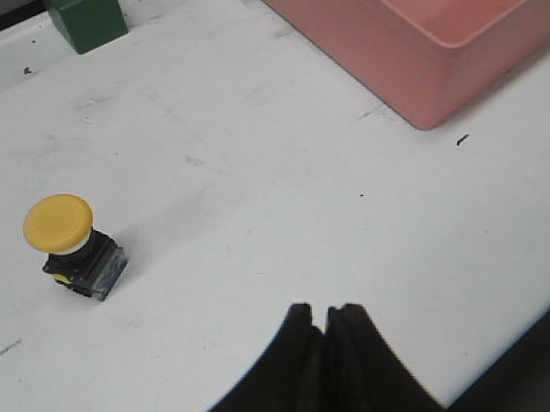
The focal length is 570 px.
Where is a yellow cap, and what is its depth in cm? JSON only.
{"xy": [57, 225], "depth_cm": 32.5}
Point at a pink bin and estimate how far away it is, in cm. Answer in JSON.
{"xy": [426, 33], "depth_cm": 37.9}
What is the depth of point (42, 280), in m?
0.388
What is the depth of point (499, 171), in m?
0.447
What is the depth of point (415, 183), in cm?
43.9
